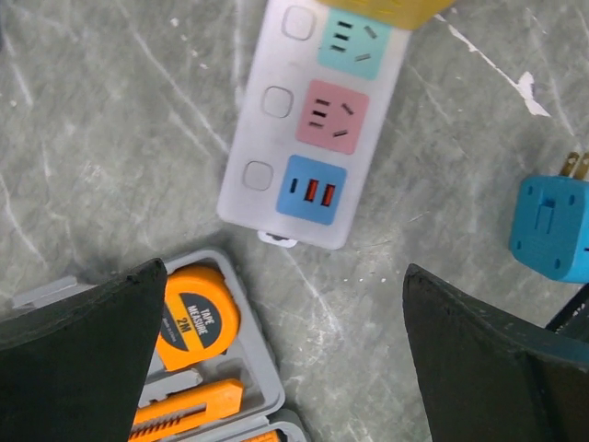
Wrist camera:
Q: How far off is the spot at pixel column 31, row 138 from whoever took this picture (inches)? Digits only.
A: 9.8
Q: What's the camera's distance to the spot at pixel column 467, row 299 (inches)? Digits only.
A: 4.2
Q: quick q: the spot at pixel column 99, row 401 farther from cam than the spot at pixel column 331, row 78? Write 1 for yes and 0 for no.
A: 0
